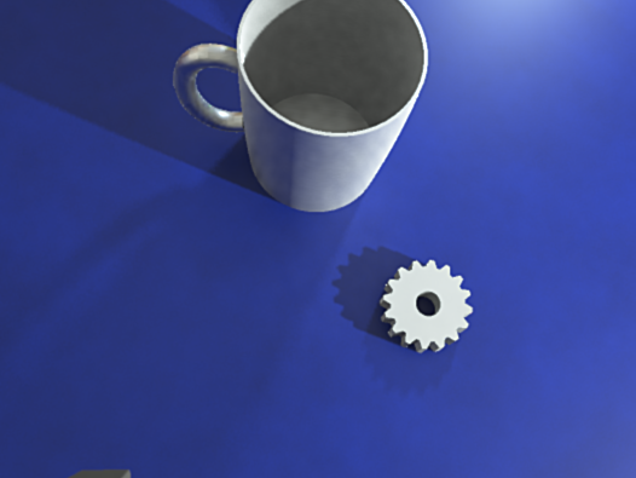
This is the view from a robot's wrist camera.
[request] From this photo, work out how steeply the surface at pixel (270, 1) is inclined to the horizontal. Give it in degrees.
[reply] 89
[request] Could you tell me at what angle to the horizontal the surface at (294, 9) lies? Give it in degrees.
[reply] 89
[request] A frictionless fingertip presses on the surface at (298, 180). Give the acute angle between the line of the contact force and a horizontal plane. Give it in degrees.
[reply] 3
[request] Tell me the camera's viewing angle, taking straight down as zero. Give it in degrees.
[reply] 18
